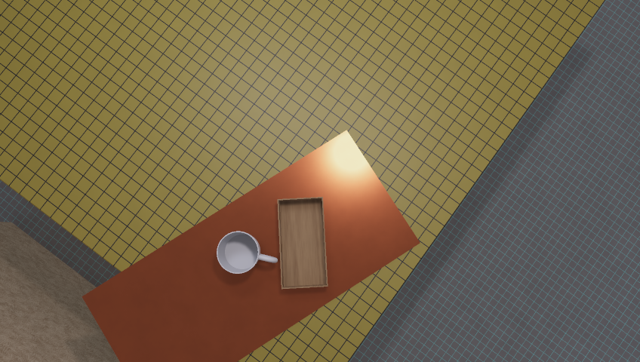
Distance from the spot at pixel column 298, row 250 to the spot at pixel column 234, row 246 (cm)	12.9
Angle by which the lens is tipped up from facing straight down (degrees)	6
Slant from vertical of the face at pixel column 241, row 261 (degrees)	90
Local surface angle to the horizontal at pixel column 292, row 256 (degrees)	0
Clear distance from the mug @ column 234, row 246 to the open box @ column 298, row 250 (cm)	0.5
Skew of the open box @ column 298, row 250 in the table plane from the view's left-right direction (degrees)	87
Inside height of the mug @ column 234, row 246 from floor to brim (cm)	6.3
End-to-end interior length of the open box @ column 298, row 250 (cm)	17.0
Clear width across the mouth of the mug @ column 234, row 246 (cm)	7.7
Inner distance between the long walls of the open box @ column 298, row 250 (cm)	8.6
